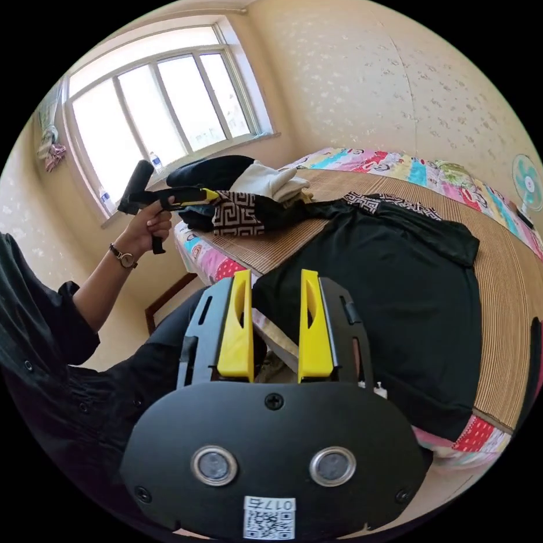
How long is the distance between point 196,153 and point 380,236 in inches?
66.79

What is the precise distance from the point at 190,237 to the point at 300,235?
20.57 inches

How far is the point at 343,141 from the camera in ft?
4.26

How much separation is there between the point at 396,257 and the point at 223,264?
484 mm

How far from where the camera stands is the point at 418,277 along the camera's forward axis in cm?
27.4

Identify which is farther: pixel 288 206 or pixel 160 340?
pixel 288 206

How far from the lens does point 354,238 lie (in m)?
0.41

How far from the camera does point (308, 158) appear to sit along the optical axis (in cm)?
126.5

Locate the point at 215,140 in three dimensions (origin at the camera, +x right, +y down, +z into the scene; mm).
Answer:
(-583, -1368, 1322)

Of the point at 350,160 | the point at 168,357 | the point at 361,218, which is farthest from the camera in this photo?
the point at 350,160

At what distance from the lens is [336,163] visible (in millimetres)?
1021

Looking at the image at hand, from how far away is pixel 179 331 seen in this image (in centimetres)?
35.7

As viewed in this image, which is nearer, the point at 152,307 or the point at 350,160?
the point at 350,160

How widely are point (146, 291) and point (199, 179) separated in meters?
1.45

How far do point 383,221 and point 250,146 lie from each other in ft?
5.24

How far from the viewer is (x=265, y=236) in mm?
531

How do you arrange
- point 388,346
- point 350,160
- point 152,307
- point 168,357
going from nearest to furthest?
point 388,346
point 168,357
point 350,160
point 152,307

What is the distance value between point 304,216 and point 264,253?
209mm

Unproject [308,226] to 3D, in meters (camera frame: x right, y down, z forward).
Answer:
(0.123, -0.148, 0.511)

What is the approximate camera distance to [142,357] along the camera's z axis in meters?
0.28

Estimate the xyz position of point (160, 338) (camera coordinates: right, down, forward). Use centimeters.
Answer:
(-28.6, 16.9, 33.9)

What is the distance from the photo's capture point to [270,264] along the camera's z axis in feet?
1.39

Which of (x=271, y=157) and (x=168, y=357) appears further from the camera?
(x=271, y=157)
